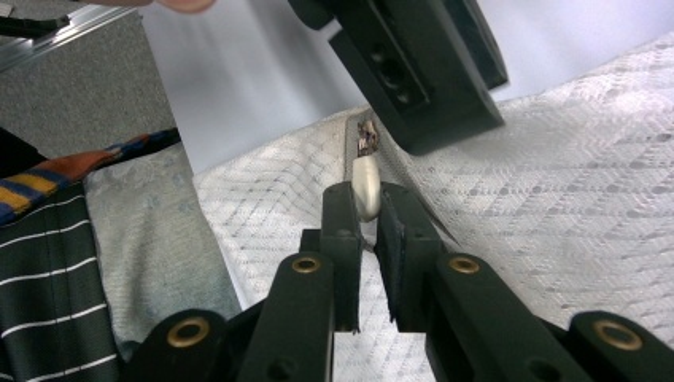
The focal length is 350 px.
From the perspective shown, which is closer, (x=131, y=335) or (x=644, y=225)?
(x=644, y=225)

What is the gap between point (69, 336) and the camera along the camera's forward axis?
0.181m

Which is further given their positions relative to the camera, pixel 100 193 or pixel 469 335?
pixel 100 193

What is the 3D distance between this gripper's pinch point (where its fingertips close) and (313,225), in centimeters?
4.3

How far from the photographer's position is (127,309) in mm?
198

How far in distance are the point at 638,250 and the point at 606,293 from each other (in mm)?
20

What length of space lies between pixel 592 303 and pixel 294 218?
119 millimetres

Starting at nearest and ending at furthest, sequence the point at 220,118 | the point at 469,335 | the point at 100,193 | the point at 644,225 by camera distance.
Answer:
the point at 469,335
the point at 644,225
the point at 220,118
the point at 100,193

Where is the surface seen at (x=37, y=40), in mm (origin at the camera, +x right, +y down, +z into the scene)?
(-1022, -513, 1175)

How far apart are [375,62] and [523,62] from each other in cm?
11.1

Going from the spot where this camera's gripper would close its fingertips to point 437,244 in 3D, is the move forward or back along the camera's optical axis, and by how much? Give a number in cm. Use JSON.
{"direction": "back", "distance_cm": 4.1}

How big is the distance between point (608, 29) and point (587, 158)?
64 millimetres

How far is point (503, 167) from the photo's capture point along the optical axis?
0.461 ft

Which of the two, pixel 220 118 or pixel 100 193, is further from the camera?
pixel 100 193

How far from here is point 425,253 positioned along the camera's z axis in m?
0.071

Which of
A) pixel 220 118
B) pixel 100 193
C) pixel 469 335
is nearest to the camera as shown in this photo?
pixel 469 335

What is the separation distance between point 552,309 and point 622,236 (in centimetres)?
3.8

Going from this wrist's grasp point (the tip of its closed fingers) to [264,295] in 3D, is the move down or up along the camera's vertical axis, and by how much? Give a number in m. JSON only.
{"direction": "down", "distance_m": 0.038}

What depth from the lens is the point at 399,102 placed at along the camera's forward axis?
0.084 m

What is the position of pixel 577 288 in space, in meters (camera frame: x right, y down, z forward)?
(0.090, 0.036, 0.127)

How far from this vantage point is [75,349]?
0.179 metres

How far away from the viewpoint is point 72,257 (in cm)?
20.1

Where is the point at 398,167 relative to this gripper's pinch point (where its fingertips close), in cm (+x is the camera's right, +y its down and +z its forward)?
(1.6, -1.6, 2.9)

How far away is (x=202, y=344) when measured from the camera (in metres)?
0.051

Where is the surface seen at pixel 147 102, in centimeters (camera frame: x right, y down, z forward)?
(-57.0, -26.5, 103.5)

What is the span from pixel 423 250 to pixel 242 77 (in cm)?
14.3

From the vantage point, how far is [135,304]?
0.201m
